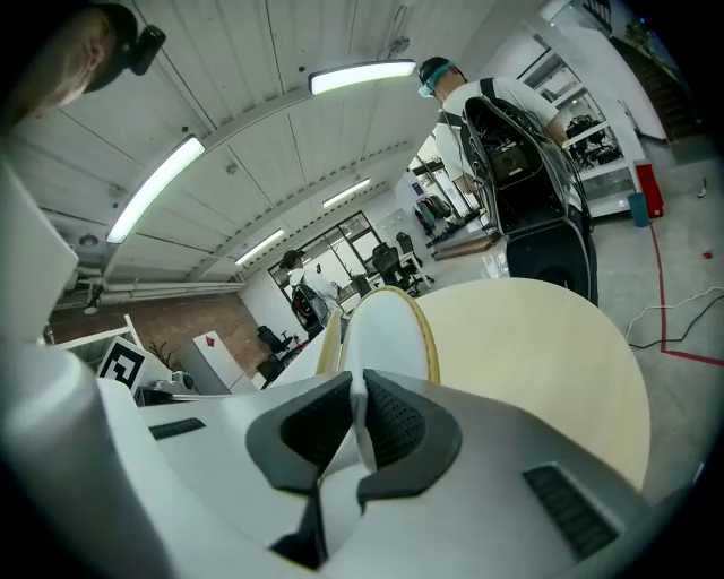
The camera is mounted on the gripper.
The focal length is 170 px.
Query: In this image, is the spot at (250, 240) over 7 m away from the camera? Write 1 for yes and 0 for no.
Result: 0
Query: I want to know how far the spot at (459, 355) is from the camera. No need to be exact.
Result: Approximately 0.3 m.
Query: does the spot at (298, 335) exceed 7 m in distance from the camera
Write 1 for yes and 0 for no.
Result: 0
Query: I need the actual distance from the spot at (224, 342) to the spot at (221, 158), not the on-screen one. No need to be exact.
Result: Approximately 3.3 m.
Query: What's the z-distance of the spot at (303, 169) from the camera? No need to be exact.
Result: Approximately 2.4 m.
